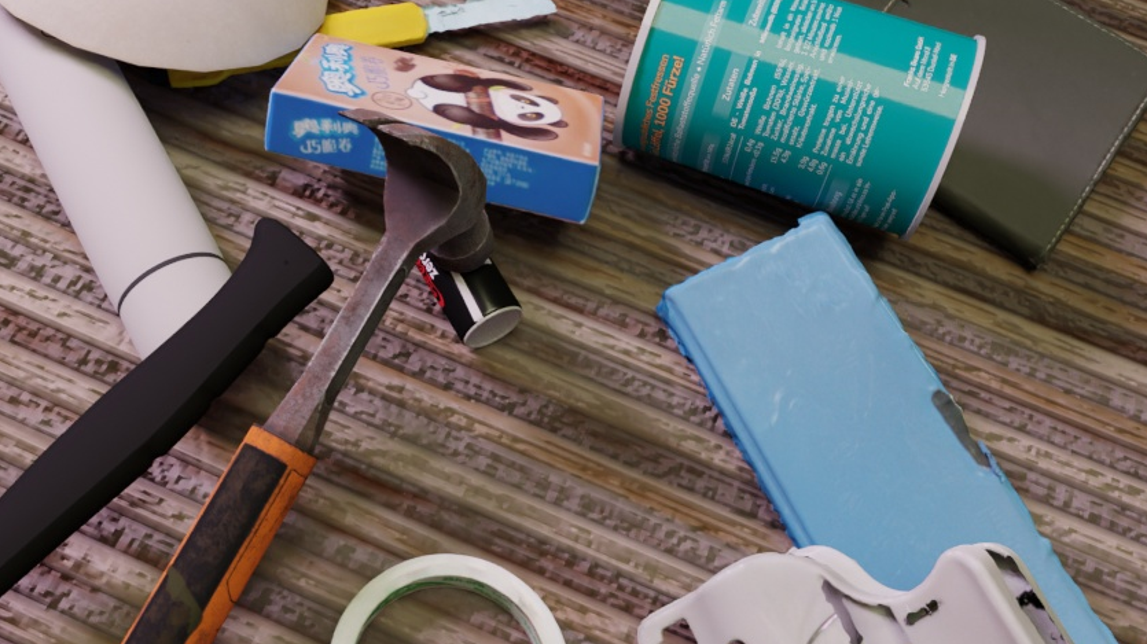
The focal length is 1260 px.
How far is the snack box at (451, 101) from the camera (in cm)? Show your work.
Endpoints: (274, 86), (599, 161)
Physical size ≈ 15.9 cm
Size in pixels = √((599 − 274)² + (161 − 86)²) = 334 px
Distance from the camera = focal length × physical size ÷ size in pixels = 1260 × 15.9 ÷ 334 = 60.0 cm
